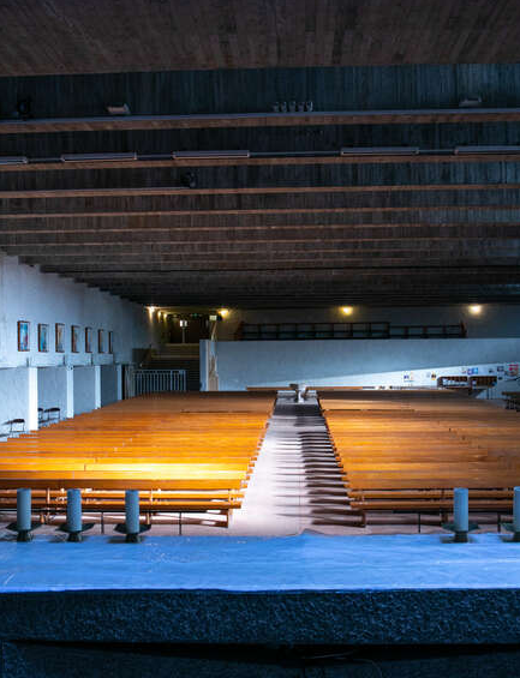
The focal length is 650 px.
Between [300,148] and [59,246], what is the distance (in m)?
7.79

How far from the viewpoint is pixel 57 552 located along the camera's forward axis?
68.5 inches

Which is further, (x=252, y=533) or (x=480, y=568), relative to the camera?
(x=252, y=533)

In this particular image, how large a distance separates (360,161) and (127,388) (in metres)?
18.8

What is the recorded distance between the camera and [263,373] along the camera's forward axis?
2561 cm

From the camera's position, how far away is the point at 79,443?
34.0 ft

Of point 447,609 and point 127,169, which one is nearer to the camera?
point 447,609

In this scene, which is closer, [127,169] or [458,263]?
[127,169]

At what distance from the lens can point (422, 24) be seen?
14.8 feet

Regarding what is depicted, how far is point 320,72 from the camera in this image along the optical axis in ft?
21.3

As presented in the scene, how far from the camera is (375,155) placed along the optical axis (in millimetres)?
7518

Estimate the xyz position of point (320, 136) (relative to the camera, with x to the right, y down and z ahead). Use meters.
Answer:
(0.70, -2.37, 7.63)

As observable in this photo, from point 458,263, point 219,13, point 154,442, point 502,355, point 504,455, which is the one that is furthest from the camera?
point 502,355

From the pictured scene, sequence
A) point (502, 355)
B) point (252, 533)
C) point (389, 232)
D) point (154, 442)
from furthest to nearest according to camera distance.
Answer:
point (502, 355) → point (389, 232) → point (154, 442) → point (252, 533)

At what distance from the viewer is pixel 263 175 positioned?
28.9 feet

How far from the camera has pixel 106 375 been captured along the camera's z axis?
23954 millimetres

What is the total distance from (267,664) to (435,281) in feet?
64.8

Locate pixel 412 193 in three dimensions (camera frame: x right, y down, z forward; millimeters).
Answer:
(2375, -2263, 10150)

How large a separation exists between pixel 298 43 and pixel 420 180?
437cm

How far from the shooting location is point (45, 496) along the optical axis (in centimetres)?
749

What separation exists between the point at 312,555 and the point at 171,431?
10.6 metres

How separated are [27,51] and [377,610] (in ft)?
15.9

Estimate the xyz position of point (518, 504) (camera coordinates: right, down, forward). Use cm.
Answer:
(124, 80, 311)
